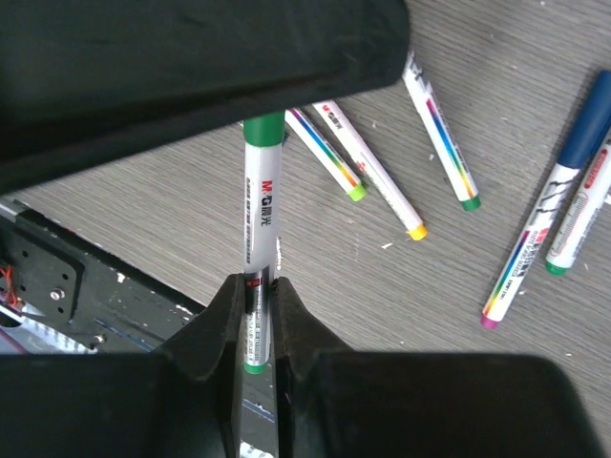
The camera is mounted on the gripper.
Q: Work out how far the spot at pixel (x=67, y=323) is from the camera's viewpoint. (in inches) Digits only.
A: 13.7
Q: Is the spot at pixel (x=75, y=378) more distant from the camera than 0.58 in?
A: yes
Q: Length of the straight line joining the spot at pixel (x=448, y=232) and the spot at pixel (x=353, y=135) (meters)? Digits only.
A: 0.077
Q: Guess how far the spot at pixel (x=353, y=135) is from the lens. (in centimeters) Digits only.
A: 22.0
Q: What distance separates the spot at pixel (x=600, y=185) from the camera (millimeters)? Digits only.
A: 203
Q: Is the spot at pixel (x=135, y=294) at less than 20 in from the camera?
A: yes
